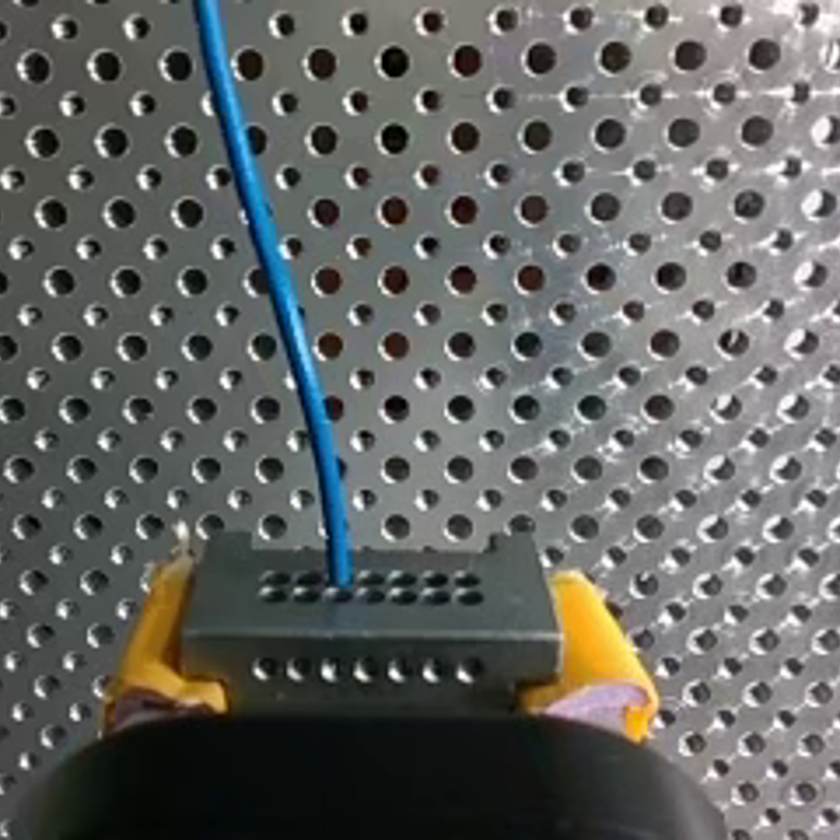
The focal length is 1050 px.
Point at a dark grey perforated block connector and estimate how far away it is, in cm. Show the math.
Pixel: (432, 638)
Opposite edges: (187, 621), (554, 621)
Apparent span = 554 − 187 = 367 px
Physical span ≈ 3.9 cm
Depth = focal length × physical span ÷ apparent span = 1050 × 3.9 ÷ 367 = 11.2 cm
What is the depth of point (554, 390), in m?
0.322
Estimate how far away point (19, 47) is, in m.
0.295
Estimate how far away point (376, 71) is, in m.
0.293
